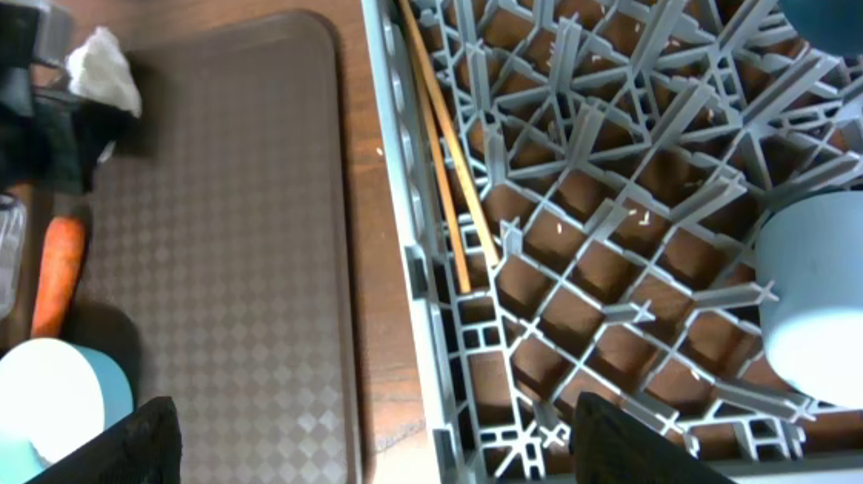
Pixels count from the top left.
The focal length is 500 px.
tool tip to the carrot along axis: 31.3 centimeters.
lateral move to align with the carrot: 26.9 centimeters left.
